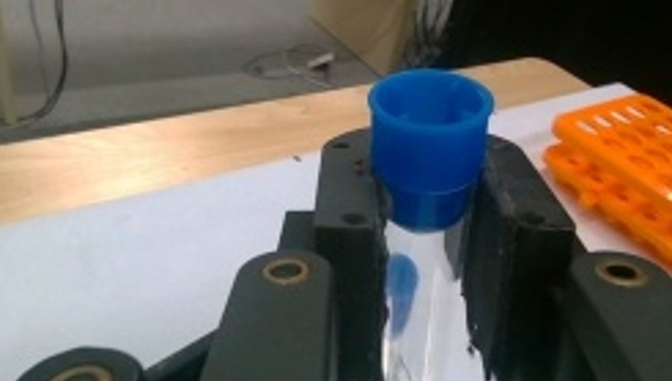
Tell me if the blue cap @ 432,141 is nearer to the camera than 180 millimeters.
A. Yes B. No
A
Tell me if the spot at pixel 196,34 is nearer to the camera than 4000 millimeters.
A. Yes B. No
A
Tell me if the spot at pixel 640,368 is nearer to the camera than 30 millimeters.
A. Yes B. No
B
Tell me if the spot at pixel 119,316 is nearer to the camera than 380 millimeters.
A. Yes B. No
A
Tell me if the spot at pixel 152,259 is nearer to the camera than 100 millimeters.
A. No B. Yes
A
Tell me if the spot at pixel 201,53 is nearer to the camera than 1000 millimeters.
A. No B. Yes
A
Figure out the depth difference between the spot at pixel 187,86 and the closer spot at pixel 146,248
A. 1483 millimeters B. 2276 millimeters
A
